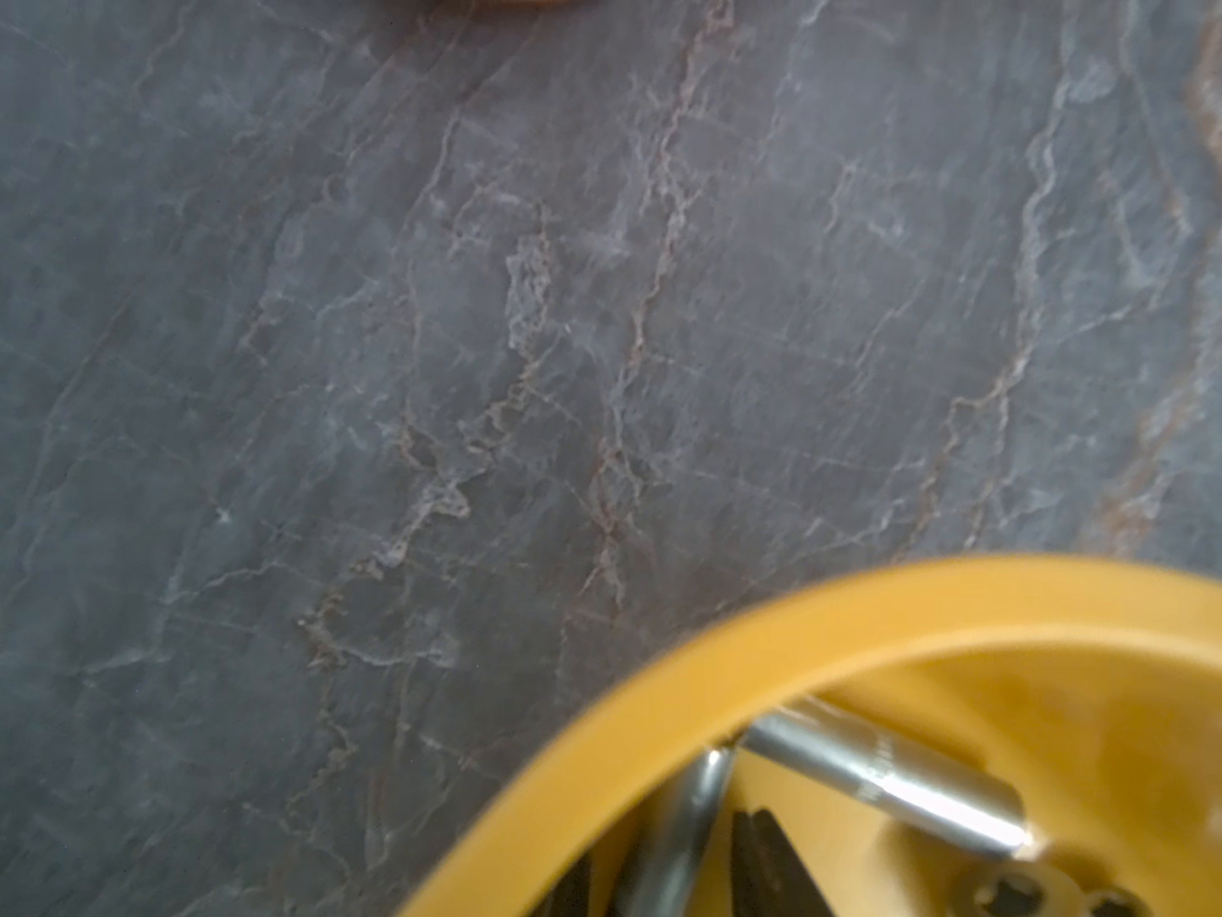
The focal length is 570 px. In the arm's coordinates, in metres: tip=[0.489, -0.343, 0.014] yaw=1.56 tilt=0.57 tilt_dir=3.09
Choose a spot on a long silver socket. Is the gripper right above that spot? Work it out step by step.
Long silver socket: pixel (672, 836)
Going straight down, the gripper lands at: (658, 835)
Gap right in the picture ≈ 0.003 m
Gap up in the picture ≈ 0.000 m
Picture right, in the arm's axes = (cos(yaw), sin(yaw)) = (cos(1.56), sin(1.56)) = (0.011, 1.000)
Picture up, in the arm's axes = (-sin(yaw), cos(yaw)) = (-1.000, 0.011)
Move = gap right · picture right + gap up · picture up = 0.003 · (0.011, 1.000) + 0.000 · (-1.000, 0.011) = (0.000, 0.003) m
Target = tip + move = (0.489, -0.343) + (0.000, 0.003) = (0.489, -0.340) m
Length of the move = √(0.000² + 0.003²) = 0.003 m
Lined up (within 0.02 m)? 0.003 < 0.02, so yes
